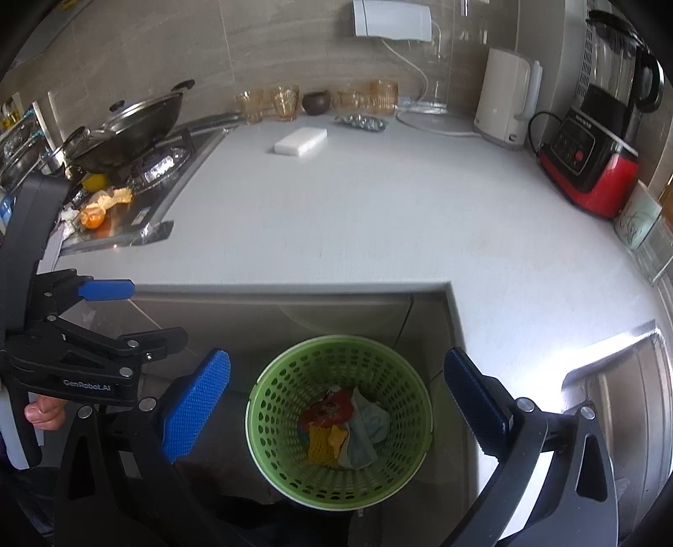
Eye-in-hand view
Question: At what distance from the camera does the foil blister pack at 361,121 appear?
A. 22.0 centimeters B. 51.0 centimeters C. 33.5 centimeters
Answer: B

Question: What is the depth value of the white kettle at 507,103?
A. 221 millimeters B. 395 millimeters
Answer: B

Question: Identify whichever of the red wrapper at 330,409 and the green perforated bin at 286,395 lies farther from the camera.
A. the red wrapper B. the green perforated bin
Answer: A

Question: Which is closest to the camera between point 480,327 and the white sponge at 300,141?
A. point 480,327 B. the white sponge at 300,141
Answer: A

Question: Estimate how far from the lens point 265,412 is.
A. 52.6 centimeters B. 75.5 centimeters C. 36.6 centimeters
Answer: C

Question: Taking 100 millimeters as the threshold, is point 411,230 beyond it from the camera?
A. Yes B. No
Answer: A

